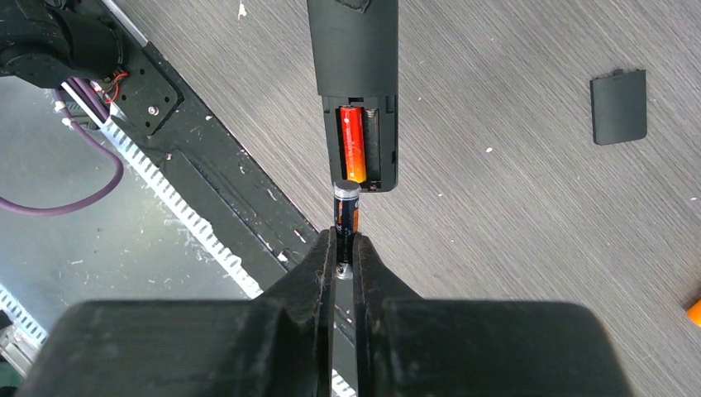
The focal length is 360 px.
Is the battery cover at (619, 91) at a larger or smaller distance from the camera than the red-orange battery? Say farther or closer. farther
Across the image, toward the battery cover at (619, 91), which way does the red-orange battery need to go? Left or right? right
